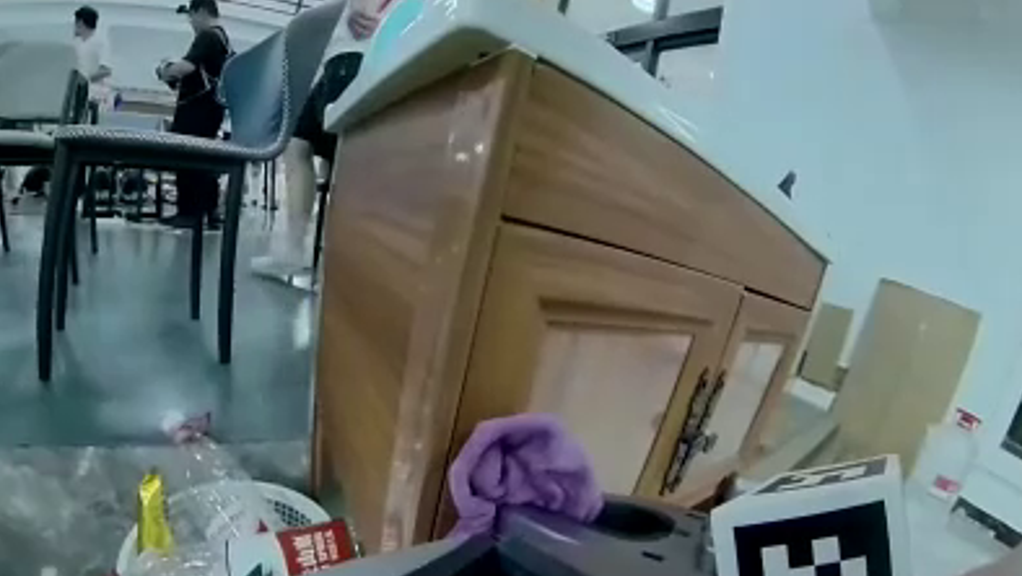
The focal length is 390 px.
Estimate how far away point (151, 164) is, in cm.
51.2
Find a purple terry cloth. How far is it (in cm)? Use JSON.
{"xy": [522, 457], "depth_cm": 20.4}
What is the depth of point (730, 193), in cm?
25.9
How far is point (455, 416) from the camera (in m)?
0.20
